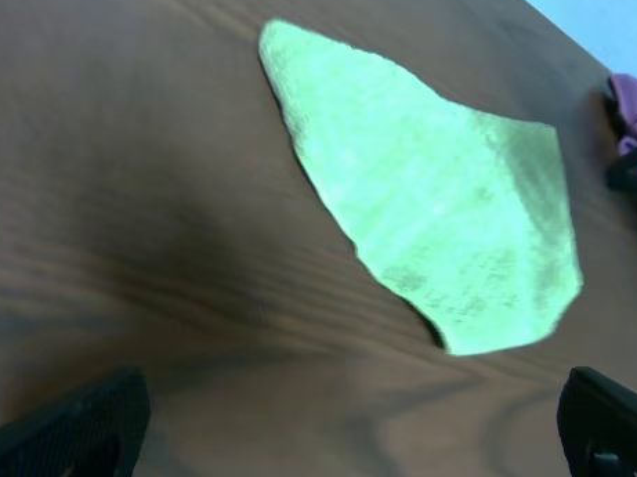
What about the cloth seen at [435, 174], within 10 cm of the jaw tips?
no
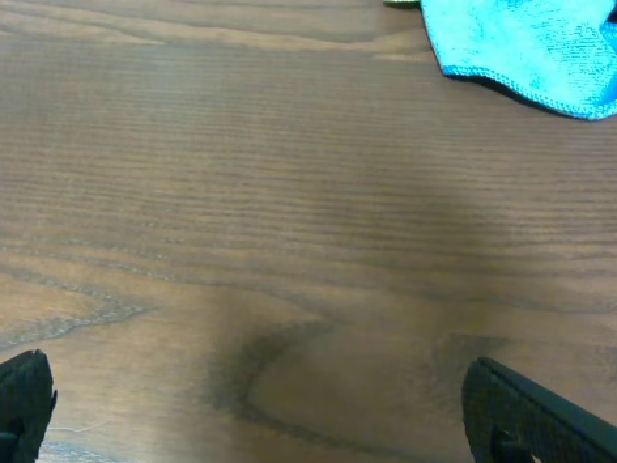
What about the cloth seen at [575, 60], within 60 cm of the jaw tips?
yes
